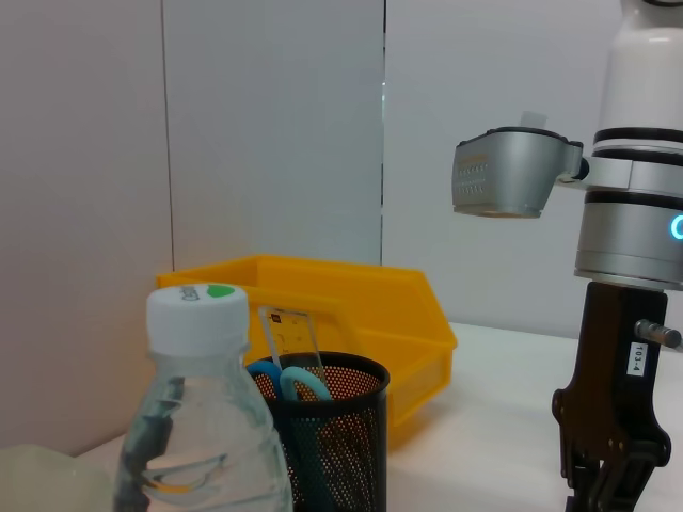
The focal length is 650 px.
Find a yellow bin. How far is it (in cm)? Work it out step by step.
Position in the image: (380, 314)
Edge pixels: (217, 264), (451, 369)
Apparent size = √((451 - 217)² + (369 - 264)²) = 256 px
True size ≈ 23.1 cm
Distance from the camera = focal length × true size / apparent size = 650 × 23.1 / 256 = 58.7 cm
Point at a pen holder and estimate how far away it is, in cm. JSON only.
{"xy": [333, 440], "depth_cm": 32.1}
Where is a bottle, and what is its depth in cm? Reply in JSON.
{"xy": [203, 450], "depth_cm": 19.5}
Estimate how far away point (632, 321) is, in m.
0.334
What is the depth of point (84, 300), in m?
0.486
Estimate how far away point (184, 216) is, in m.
0.571
